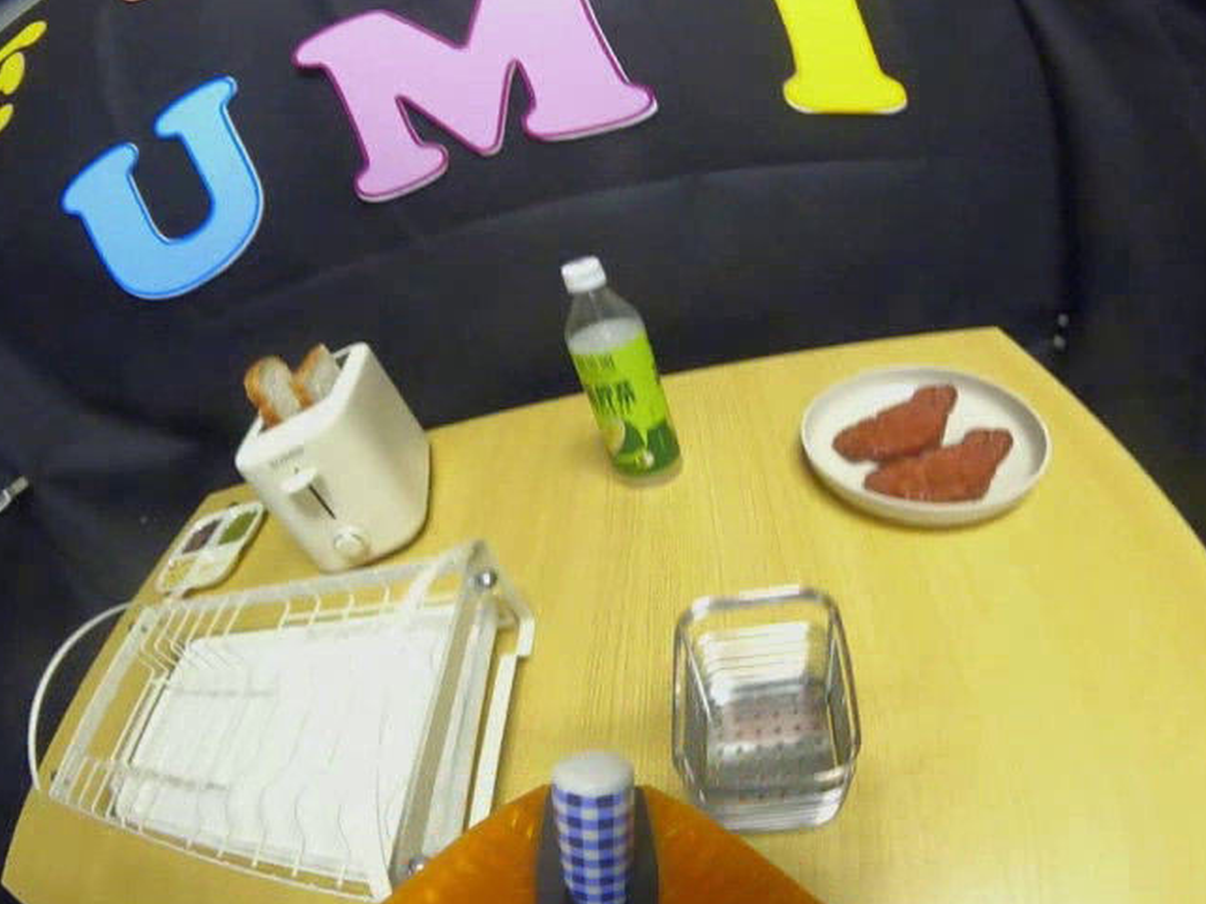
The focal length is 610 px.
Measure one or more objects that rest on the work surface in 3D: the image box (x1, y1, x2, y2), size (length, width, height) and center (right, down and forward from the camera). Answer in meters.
- metal wire basket: [673, 587, 861, 833], [0.176, 0.087, 0.076], [0.083, 0.122, 0.284] m

